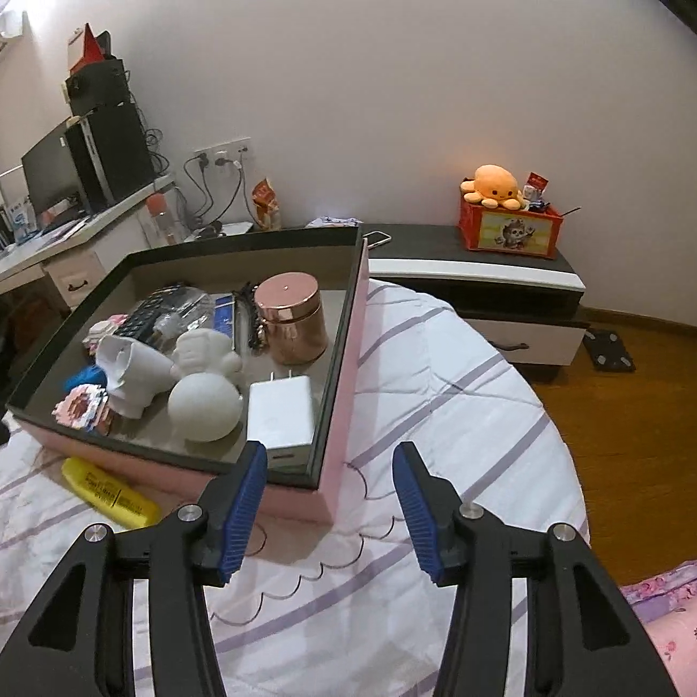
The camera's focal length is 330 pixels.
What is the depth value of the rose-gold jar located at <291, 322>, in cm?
About 21.6 centimetres from the camera.
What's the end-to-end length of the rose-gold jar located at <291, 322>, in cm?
It's 6.8 centimetres long.
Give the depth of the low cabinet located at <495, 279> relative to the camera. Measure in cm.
Somewhere near 83.6 centimetres.
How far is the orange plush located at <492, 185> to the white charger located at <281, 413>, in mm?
About 974 millimetres apart.
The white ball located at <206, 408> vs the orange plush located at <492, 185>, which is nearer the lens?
Pretty sure it's the white ball.
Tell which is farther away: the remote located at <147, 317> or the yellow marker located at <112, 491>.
I'd go with the remote.
